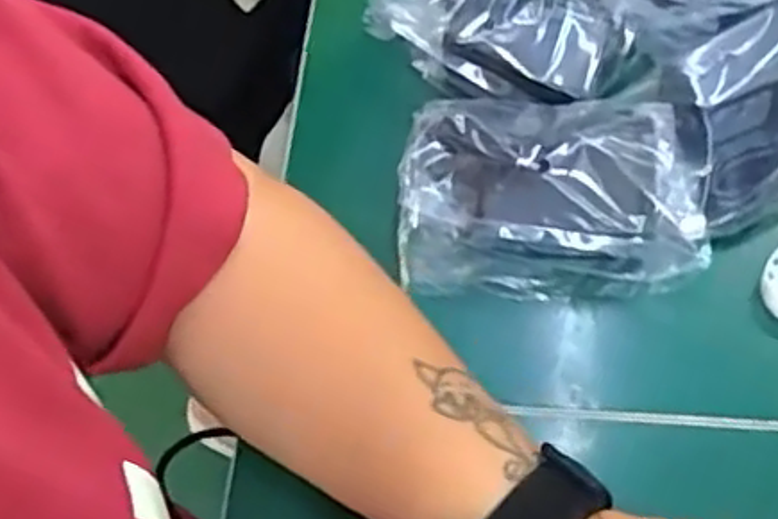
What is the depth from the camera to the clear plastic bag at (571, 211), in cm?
40.8
